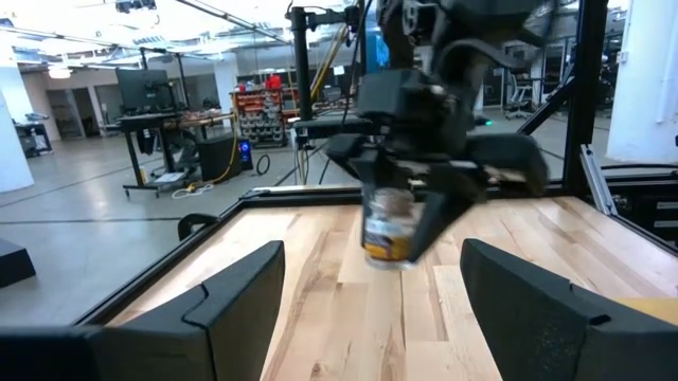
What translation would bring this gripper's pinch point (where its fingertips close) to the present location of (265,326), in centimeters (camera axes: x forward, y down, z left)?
(-2.2, 1.5, 3.0)

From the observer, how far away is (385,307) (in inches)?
16.07

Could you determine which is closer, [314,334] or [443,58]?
[443,58]

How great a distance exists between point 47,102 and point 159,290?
687.3cm

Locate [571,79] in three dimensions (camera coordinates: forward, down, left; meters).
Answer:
(0.655, -0.220, -0.442)

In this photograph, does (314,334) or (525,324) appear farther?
(314,334)

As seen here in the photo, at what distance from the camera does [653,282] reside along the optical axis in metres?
0.41

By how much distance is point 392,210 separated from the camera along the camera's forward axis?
0.883ft

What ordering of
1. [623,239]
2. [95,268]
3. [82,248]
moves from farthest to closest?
1. [82,248]
2. [95,268]
3. [623,239]

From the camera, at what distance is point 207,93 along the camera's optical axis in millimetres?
5193

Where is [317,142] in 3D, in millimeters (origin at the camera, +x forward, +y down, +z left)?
(1364, -204, 99)

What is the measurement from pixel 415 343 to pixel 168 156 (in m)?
4.94

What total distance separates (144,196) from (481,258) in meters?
5.08

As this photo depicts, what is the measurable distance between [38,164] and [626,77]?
26.621 ft

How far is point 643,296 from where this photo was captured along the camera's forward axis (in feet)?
1.26

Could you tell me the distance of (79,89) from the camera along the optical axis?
542.2 centimetres

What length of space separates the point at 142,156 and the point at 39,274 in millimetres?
2885

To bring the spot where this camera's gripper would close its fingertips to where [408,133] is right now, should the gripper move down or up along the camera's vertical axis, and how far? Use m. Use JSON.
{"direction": "up", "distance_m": 0.067}

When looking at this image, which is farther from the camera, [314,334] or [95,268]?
[95,268]

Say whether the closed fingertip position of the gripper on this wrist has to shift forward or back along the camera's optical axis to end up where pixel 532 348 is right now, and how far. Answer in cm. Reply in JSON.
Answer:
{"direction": "back", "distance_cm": 3.6}

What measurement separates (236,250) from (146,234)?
3.13 meters

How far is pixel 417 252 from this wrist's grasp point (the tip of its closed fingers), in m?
0.16

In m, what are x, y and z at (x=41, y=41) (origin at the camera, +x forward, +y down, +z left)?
(5.067, -2.269, 4.479)

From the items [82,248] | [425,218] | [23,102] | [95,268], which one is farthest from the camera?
[23,102]

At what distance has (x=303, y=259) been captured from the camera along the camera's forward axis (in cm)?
54.5

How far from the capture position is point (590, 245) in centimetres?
50.8

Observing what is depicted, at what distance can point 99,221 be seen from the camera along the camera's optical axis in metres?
3.68
